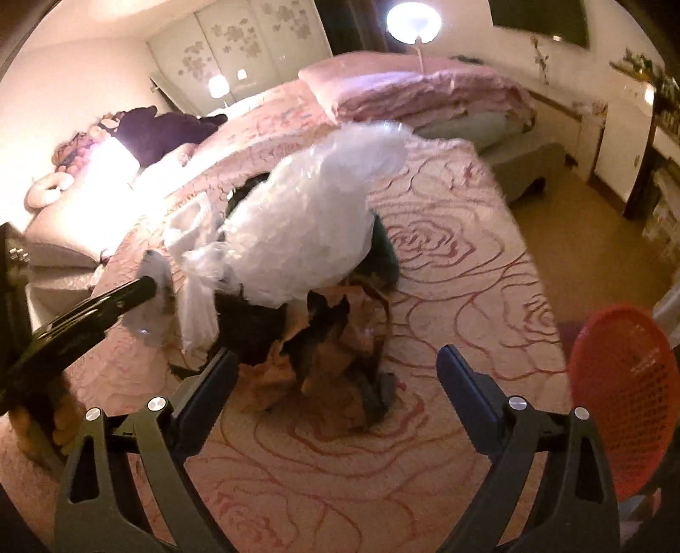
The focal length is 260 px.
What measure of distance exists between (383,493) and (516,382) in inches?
4.04

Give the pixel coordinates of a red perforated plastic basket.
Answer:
[625,396]

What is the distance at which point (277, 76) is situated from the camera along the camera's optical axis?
2.740 metres

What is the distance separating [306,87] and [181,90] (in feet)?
8.261

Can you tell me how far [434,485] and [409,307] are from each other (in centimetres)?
11.8

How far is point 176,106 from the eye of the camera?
2.354m

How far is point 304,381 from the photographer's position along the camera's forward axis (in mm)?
150

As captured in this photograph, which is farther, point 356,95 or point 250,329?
point 356,95

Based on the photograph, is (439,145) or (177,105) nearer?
(439,145)

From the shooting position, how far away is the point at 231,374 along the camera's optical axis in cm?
10.0

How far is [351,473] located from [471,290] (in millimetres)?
144

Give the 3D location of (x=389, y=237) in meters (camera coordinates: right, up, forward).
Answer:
(0.045, 0.036, 0.218)

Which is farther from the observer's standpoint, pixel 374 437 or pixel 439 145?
pixel 439 145

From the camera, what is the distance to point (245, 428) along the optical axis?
14.9 cm

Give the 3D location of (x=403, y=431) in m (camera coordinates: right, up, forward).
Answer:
(0.038, -0.087, 0.129)

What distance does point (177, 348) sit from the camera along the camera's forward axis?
0.661 ft

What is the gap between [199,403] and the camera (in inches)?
2.91

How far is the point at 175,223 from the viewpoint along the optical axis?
0.255 meters
